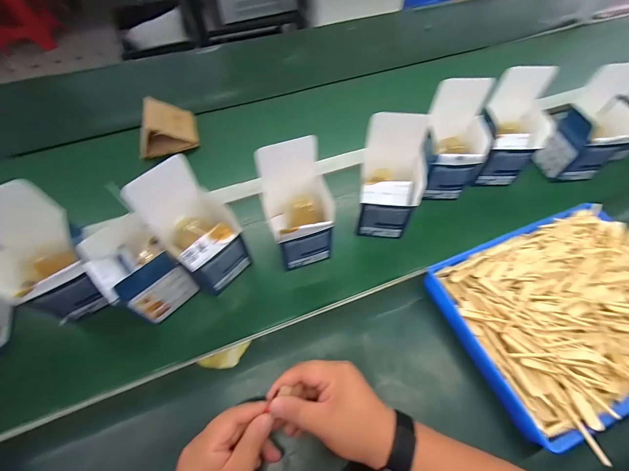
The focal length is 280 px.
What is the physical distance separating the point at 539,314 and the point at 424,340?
15.3 centimetres

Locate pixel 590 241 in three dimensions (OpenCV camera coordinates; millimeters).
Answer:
(413, 9, 422)

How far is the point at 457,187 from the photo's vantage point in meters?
0.511

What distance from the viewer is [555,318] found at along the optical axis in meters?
0.373

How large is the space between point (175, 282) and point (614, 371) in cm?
55.6

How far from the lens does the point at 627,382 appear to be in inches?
13.08

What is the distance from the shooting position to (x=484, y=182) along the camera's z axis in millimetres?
550

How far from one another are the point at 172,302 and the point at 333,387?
0.256 m

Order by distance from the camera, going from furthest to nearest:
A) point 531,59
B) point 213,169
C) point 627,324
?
point 531,59 → point 213,169 → point 627,324

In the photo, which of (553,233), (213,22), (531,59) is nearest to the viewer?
(553,233)

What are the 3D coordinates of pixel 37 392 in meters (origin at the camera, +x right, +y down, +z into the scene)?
(-0.512, 0.291, 0.522)

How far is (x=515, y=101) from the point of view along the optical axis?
0.477 m

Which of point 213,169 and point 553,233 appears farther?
point 213,169

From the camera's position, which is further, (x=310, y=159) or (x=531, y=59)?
(x=531, y=59)

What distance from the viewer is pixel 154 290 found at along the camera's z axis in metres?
0.361

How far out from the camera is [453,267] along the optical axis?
16.51 inches

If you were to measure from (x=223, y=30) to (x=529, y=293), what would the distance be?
226.4 centimetres

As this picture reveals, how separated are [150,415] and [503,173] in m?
0.687

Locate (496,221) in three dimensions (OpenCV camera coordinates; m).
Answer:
(0.473, -0.036, 0.734)

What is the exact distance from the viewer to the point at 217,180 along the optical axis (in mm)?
703

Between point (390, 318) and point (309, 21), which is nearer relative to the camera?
point (390, 318)

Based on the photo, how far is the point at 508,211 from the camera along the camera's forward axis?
71.8 centimetres

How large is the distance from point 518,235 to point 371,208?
0.247m
